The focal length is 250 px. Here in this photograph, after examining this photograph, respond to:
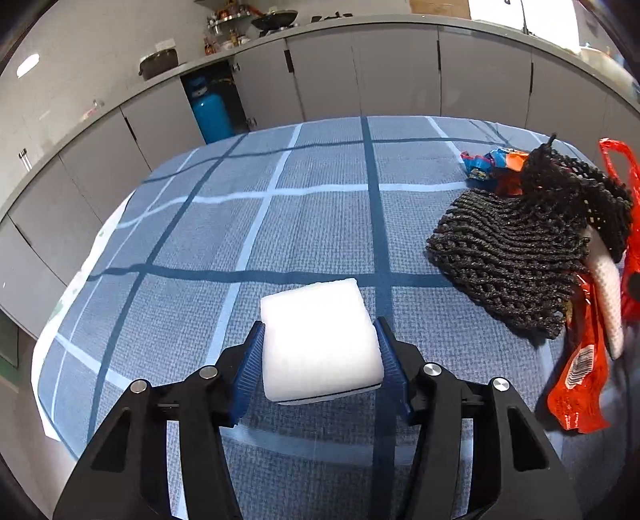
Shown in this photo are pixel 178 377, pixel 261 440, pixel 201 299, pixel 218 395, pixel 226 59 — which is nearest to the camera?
pixel 218 395

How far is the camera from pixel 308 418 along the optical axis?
0.108 meters

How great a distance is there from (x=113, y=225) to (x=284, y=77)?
4.363 feet

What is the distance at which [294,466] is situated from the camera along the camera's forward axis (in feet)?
0.299

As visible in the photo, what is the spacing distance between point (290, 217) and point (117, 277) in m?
0.204

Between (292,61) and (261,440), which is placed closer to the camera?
(261,440)

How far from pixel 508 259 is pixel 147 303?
10.56 inches

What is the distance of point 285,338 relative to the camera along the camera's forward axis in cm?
11.2

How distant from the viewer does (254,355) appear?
95 mm

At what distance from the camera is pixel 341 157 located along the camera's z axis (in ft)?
0.879

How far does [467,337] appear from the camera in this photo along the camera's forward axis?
0.387 ft

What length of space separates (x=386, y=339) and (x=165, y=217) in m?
0.281

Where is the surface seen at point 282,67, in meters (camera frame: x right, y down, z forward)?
(-0.200, -1.132, 1.089)

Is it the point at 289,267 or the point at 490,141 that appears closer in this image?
the point at 289,267

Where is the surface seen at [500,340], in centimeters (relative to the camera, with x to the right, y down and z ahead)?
(10.7, 4.5, 11.0)

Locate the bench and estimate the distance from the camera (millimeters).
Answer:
(280, 224), 208 millimeters

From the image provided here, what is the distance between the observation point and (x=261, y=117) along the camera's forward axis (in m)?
1.476

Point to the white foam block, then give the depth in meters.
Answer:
(320, 340), 0.110 meters

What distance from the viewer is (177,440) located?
10.3cm
